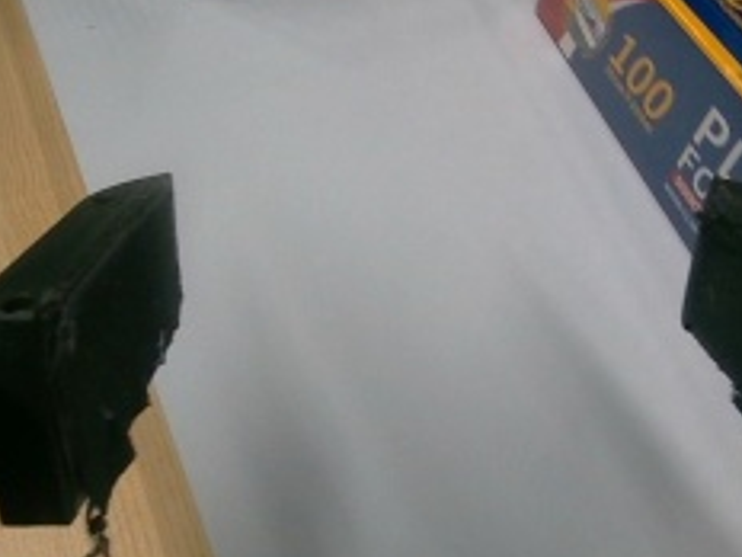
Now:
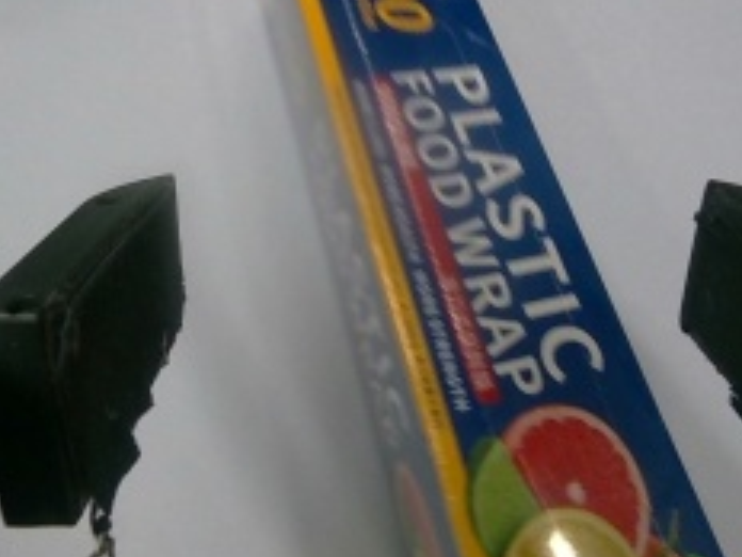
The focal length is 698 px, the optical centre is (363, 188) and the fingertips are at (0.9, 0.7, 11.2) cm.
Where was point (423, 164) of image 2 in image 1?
out of view
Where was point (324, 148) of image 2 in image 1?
[714, 135]
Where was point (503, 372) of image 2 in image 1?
out of view
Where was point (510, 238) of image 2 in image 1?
out of view
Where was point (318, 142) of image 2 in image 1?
[700, 133]
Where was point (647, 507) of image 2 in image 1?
out of view
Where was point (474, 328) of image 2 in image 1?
out of view
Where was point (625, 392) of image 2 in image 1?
out of view
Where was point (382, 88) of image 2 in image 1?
out of view
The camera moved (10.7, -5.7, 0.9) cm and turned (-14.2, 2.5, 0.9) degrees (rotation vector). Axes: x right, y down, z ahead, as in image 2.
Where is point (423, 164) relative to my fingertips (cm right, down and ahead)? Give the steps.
Same point in image 1: out of view, so can't triangulate
Depth by eye ≈ 17.3 cm
Right of the camera = (x − centre x) × depth / focal length = (423 − 363) × 17.3 / 698 = 1.5 cm
Down from the camera = (y − centre y) × depth / focal length = (164 − 188) × 17.3 / 698 = -0.6 cm
From the fingertips = (right, down, depth) − fingertips = (1.5, -0.6, 17.3) − (0.9, 0.7, 11.2) = (0.6, -1.3, 6.1) cm
Would the fingertips close on that exact spot? no
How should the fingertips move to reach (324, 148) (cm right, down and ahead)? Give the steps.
Same point in image 1: (714, 135)
Lens distortion: small
With the camera's turn undone = (714, 135) rotated by (14.2, -2.5, -0.9) degrees = (691, -49)
Disparity in x = 691 − 324 = 367 px
Pixels from centre = 691 − 363 = 328 px
Depth = (focal length × move right − pixels from centre × move ahead) / disparity = (698 × 10.7 − 328 × 0.9) / 367 = (7468.6 − 295.2) / 367 = 7173.4 / 367 = 19.5 cm
Right of the camera = (x − centre x) × depth / focal length = (324 − 363) × 19.5 / 698 = -1.1 cm
Down from the camera = (y − centre y) × depth / focal length = (148 − 188) × 19.5 / 698 = -1.1 cm
From the fingertips = (right, down, depth) − fingertips = (-1.1, -1.1, 19.5) − (0.9, 0.7, 11.2) = (-2.0, -1.8, 8.3) cm
Would the fingertips close on that exact spot? no
